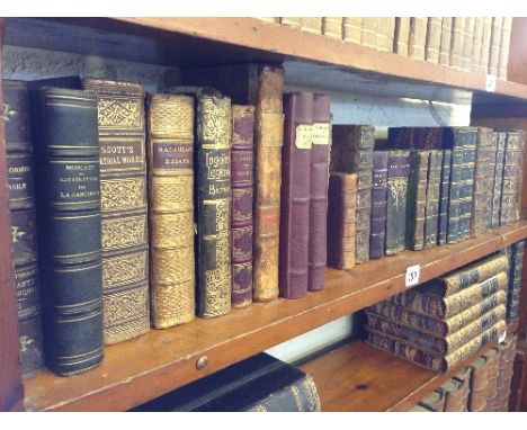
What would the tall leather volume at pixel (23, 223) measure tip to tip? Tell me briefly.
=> I'd put the tall leather volume at pixel (23, 223) at 19.8 centimeters.
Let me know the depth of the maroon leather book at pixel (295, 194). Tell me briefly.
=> 65.2 centimeters, roughly.
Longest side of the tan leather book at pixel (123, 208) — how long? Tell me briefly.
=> Somewhere around 18.7 centimeters.
